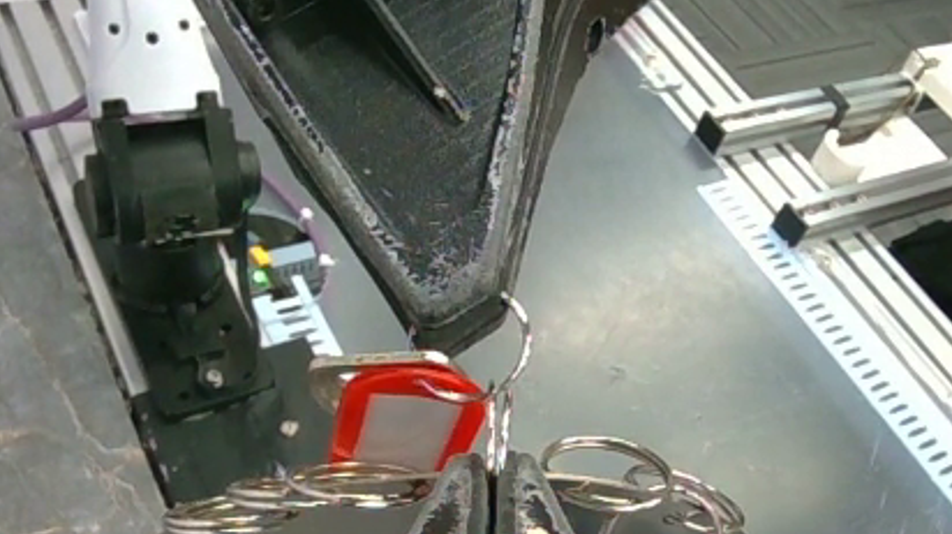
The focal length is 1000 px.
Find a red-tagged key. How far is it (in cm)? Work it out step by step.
Location: (405, 426)
Edges: (338, 418), (486, 418)
Apparent span = 486 - 338 = 148 px
Physical span ≈ 2.2 cm
Distance = focal length × physical span / apparent span = 1000 × 2.2 / 148 = 14.9 cm
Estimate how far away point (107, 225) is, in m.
0.531
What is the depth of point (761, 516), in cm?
63.2
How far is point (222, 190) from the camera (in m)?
0.526
